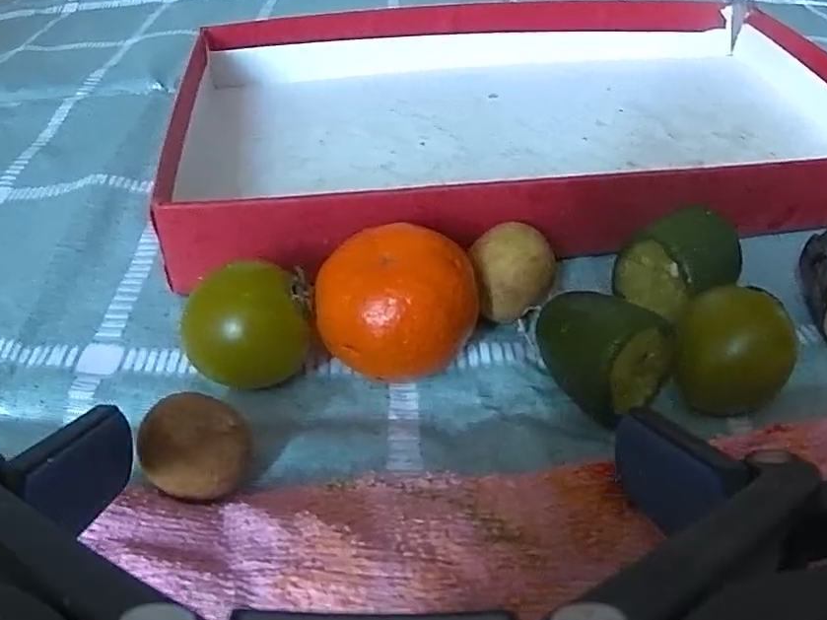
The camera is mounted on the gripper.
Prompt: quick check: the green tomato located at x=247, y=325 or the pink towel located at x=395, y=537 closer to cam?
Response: the pink towel

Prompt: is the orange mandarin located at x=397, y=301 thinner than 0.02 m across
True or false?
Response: false

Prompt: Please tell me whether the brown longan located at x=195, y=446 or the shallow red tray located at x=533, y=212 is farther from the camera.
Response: the shallow red tray

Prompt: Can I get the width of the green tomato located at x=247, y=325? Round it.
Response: 3 cm

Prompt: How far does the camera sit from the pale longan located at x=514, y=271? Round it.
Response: 20 cm

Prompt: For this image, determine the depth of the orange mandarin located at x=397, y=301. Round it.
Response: 18 cm

